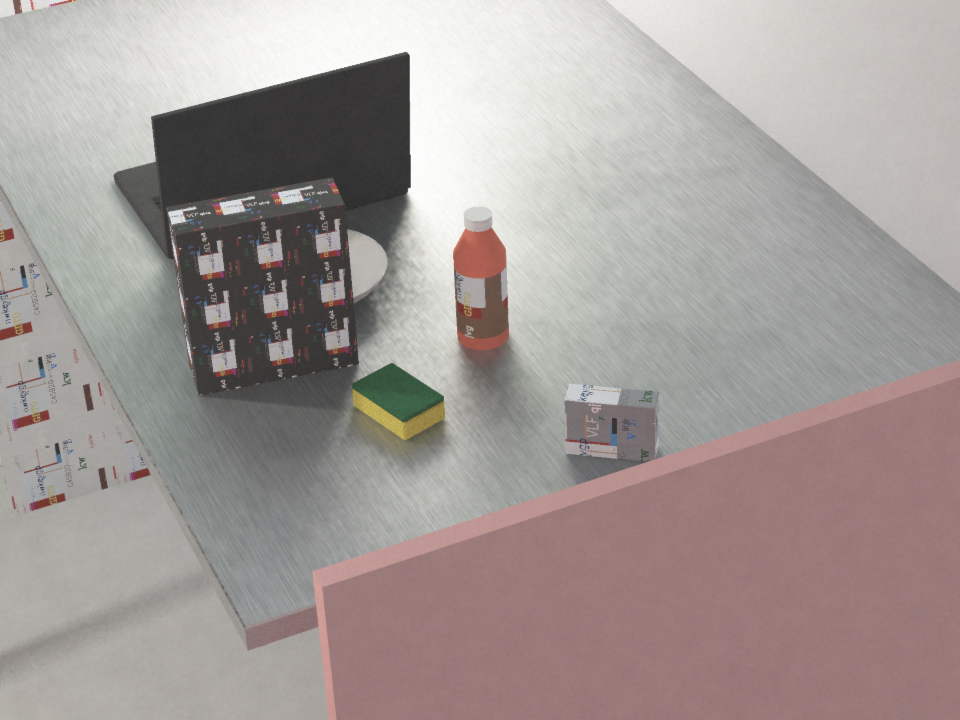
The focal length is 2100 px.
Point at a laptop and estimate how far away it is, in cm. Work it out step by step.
Position in the image: (281, 143)
Edge pixels: (125, 196), (409, 123)
Span in pixels = √((409 - 125)² + (196 - 123)²) = 293 px
Physical span ≈ 36.3 cm
Depth = focal length × physical span / span in pixels = 2100 × 36.3 / 293 = 260.2 cm
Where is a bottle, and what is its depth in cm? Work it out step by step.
Position in the image: (480, 283)
Edge pixels: (477, 206), (483, 349)
Span in pixels = √((483 - 477)² + (349 - 206)²) = 143 px
Physical span ≈ 16.1 cm
Depth = focal length × physical span / span in pixels = 2100 × 16.1 / 143 = 236.4 cm
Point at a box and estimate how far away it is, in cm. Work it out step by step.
Position in the image: (611, 422)
Edge pixels: (565, 418), (658, 427)
Span in pixels = √((658 - 565)² + (427 - 418)²) = 93 px
Physical span ≈ 9.3 cm
Depth = focal length × physical span / span in pixels = 2100 × 9.3 / 93 = 210.0 cm
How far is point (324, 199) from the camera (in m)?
2.151
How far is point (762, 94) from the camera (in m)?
2.615
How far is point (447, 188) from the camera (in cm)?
255.2
